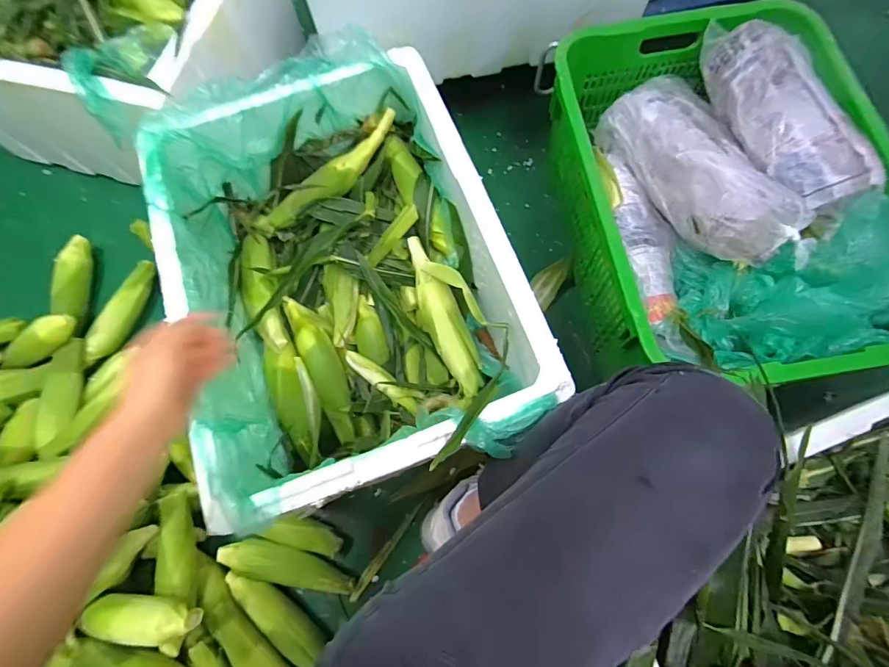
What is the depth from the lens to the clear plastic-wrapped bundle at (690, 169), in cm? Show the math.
Opposite edges: (618, 97), (774, 253)
Actual size across the view ≈ 32.5 cm
Size in the image = √((774 − 618)² + (253 − 97)²) = 221 px
Focal length ≈ 430 px
Depth = focal length × actual size ÷ size in the image = 430 × 32.5 ÷ 221 = 63.2 cm
